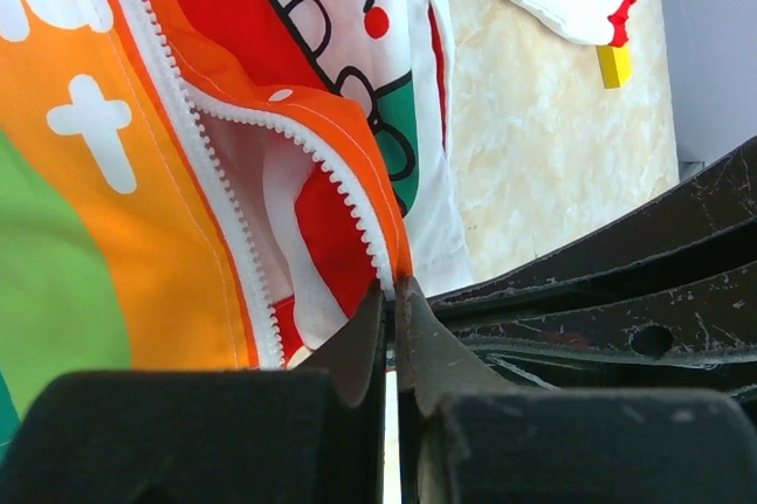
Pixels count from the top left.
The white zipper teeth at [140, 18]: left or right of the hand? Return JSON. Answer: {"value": "left"}
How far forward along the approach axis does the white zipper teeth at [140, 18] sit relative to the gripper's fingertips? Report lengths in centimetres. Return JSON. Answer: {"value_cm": 5.2}
